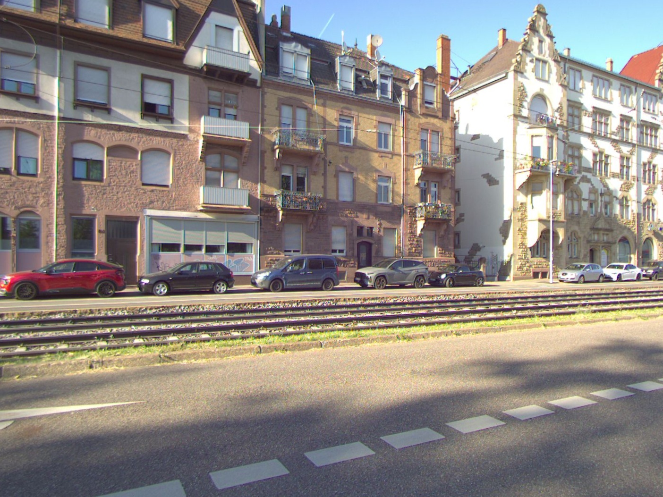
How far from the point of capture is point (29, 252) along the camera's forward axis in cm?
2218

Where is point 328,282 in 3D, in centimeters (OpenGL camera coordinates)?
(-15, -164, -2374)

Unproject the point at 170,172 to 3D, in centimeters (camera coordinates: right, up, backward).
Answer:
(-841, 383, -2483)

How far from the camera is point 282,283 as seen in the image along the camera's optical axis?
22.5m

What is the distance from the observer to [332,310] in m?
13.5

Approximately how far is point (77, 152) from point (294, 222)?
11.7m

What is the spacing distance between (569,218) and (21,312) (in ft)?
132

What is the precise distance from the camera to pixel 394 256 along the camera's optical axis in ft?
84.9

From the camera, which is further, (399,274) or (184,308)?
(399,274)

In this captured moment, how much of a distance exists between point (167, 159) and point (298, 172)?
7.46 m

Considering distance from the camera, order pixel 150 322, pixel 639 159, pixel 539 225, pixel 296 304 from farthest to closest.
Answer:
1. pixel 639 159
2. pixel 539 225
3. pixel 296 304
4. pixel 150 322

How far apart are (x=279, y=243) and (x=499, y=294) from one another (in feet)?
44.1

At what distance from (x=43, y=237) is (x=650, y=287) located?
3057cm

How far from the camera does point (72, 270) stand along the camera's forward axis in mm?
18736

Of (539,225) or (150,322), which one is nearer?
(150,322)

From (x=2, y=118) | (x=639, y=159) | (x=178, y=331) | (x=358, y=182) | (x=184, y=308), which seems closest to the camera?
(x=178, y=331)

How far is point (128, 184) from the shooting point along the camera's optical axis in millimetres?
23952

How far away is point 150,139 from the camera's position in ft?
80.2

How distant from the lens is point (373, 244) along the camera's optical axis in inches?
1206

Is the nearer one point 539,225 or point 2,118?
point 2,118

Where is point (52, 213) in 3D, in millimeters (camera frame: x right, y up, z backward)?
(-13012, 1593, -22316)

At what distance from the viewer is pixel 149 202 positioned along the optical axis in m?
24.4

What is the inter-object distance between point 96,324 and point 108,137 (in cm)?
1569
